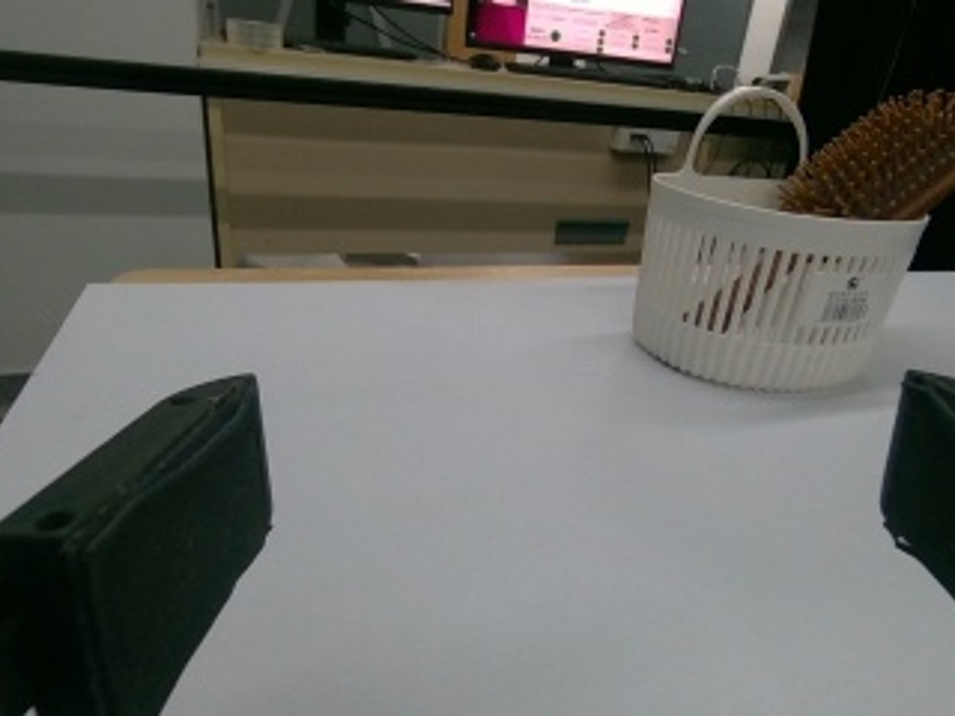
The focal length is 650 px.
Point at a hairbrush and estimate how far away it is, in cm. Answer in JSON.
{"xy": [929, 138], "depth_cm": 37.8}
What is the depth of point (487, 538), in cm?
23.3
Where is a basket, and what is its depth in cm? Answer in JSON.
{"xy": [765, 284], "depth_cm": 33.9}
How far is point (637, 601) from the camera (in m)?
0.213
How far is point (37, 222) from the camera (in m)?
1.233
